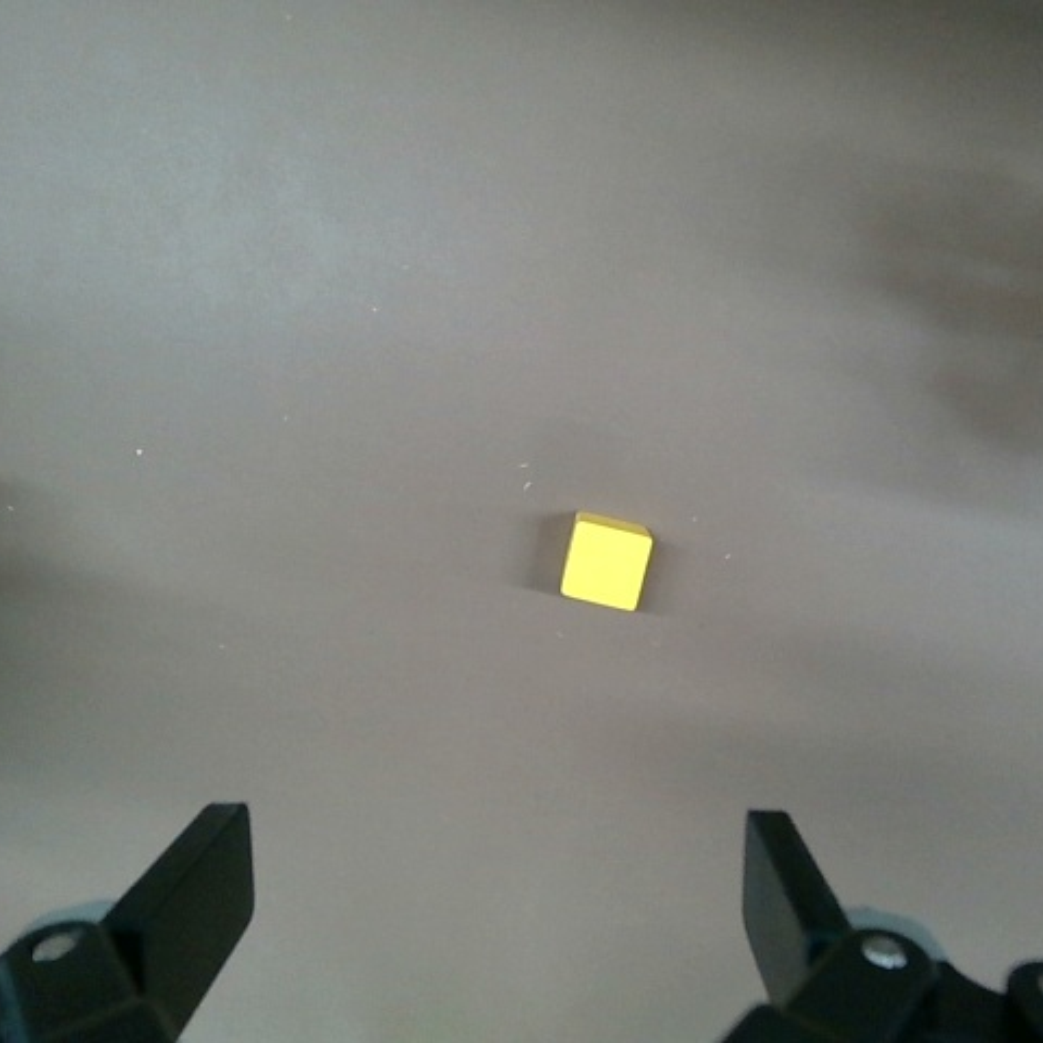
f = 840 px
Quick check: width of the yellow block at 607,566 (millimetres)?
51 mm.
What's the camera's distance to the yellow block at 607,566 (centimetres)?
53.9 cm.
